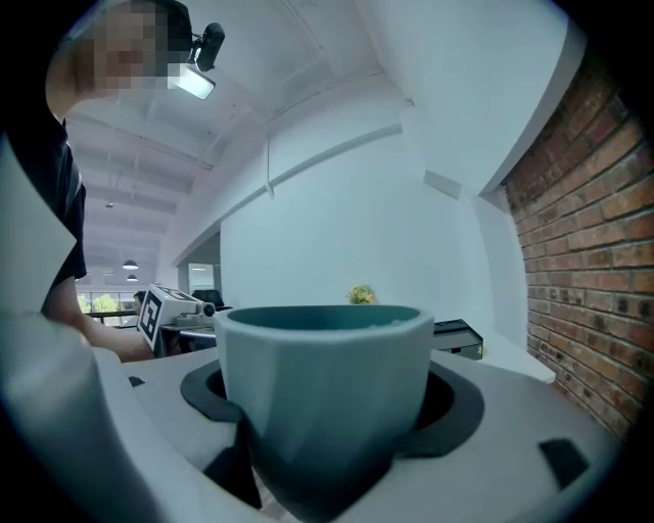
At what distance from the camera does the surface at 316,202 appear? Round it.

111 cm

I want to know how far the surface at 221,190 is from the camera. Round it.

178 cm

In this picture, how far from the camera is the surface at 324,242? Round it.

106 cm

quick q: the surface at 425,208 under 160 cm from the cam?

yes

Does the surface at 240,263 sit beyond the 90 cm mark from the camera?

yes

